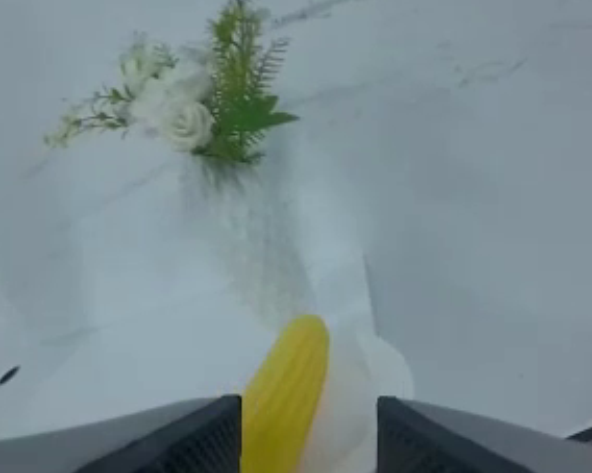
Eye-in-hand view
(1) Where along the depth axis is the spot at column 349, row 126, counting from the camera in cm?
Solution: 36.8
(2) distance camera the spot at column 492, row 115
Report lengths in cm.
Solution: 34.1
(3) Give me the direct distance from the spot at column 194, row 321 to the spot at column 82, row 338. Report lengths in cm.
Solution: 31.0
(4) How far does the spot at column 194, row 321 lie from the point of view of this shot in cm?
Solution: 43.6
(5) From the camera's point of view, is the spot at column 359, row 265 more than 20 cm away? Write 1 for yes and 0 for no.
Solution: 1
